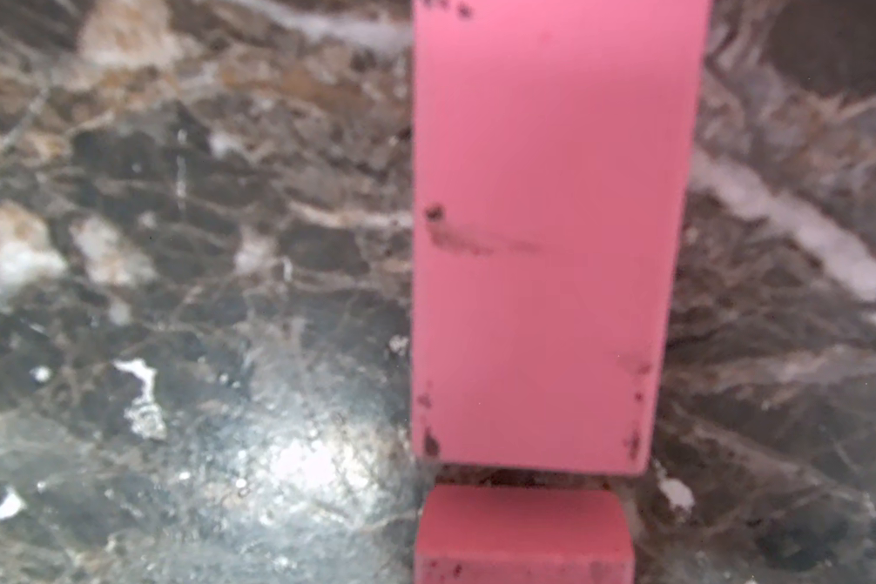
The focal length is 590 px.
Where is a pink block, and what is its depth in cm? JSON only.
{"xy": [573, 46], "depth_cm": 5.7}
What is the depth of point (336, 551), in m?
0.09
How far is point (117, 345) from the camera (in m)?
0.09
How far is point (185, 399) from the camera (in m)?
0.09
